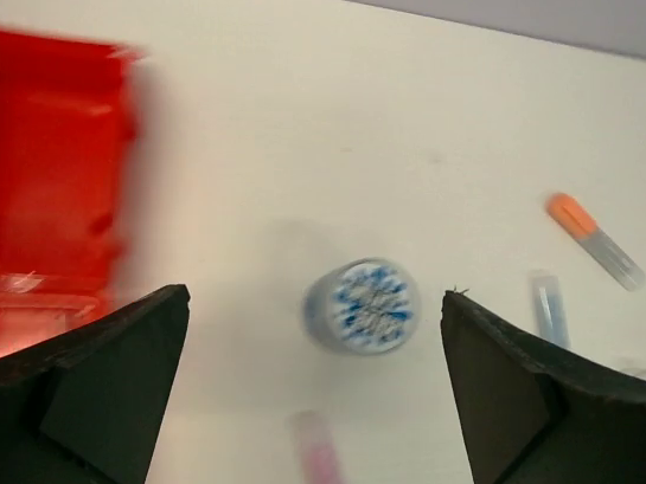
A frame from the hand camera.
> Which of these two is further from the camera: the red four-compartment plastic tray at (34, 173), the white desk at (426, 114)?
white desk
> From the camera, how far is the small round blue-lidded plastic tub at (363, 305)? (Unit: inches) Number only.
11.5
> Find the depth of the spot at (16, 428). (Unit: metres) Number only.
0.071
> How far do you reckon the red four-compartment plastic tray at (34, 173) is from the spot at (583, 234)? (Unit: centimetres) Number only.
44.8
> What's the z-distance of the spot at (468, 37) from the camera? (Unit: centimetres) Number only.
44.1
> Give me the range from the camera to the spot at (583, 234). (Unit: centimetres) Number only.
41.6
